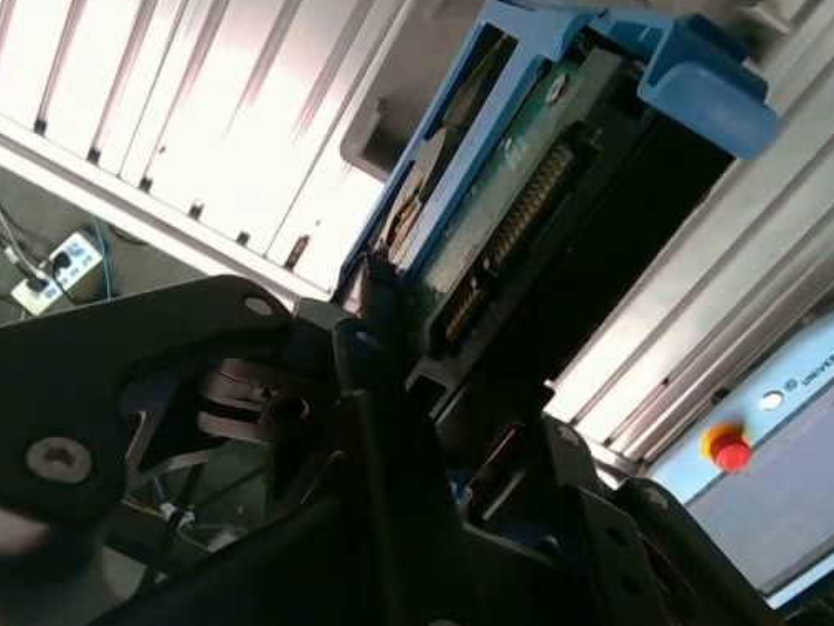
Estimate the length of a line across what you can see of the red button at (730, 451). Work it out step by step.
Real span ≈ 3.2 cm
Edges: (716, 437), (745, 466)
Span in pixels = √((745 − 716)² + (466 − 437)²) = 41 px
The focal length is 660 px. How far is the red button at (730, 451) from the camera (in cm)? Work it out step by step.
Depth = focal length × real span / span in pixels = 660 × 3.2 / 41 = 51.5 cm
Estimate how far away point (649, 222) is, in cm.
10.4
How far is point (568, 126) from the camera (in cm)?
10.7
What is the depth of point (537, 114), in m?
0.126
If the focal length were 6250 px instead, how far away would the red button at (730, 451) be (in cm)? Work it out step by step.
Depth = focal length × real span / span in pixels = 6250 × 3.2 / 41 = 487.8 cm
